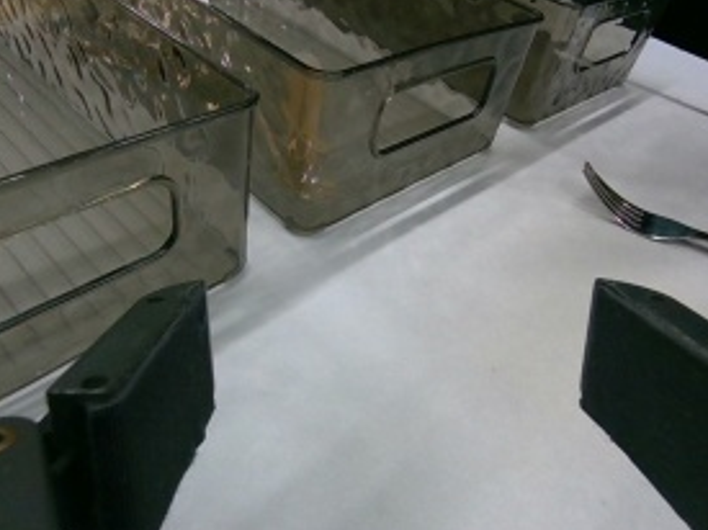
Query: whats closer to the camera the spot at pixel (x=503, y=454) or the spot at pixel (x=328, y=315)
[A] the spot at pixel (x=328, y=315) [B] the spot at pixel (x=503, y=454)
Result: [B] the spot at pixel (x=503, y=454)
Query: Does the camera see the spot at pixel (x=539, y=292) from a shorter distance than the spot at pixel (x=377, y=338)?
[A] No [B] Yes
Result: [A] No
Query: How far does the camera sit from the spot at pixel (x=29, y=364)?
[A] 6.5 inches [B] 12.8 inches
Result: [A] 6.5 inches
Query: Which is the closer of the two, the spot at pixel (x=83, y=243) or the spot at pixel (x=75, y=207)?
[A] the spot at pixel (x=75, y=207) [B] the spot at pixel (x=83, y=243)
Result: [A] the spot at pixel (x=75, y=207)
